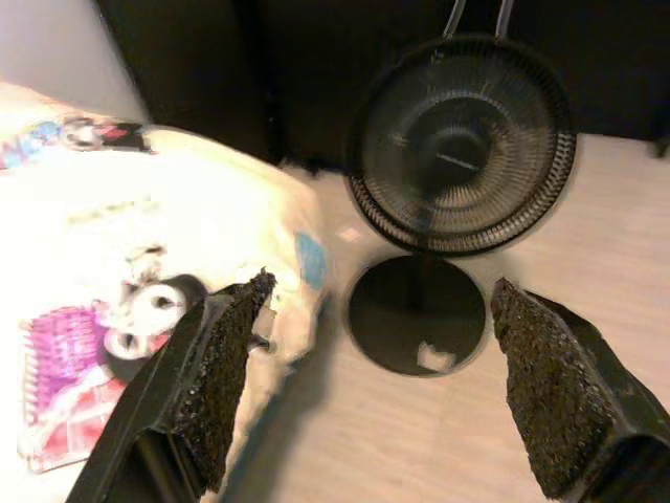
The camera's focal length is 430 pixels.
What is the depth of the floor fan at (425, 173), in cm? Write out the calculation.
Real size ≈ 31.5 cm
Opposite edges: (350, 132), (529, 229)
Apparent size = √((529 − 350)² + (229 − 132)²) = 204 px
Depth = focal length × real size ÷ apparent size = 430 × 31.5 ÷ 204 = 66.4 cm
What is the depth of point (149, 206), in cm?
62.7
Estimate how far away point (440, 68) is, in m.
0.618
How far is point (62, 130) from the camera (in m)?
0.740
